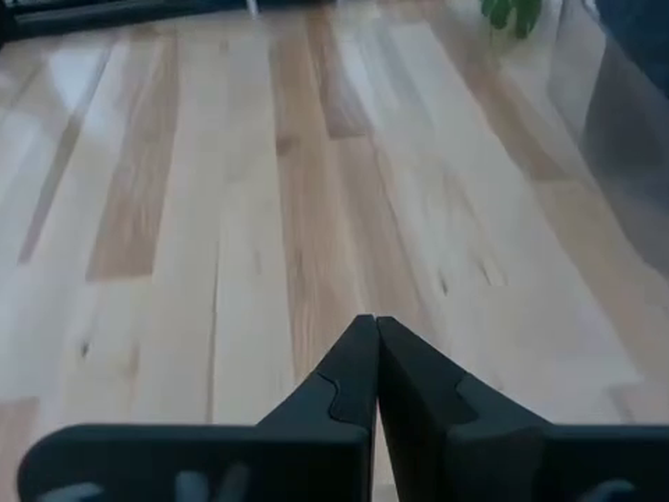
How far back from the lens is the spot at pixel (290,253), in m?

0.30 metres

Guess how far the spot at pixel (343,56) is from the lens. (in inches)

19 inches

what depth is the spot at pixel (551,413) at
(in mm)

222 millimetres

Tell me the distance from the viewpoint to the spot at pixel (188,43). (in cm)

52 centimetres

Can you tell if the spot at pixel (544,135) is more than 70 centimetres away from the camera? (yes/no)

no

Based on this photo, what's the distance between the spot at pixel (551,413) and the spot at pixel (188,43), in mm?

518 millimetres

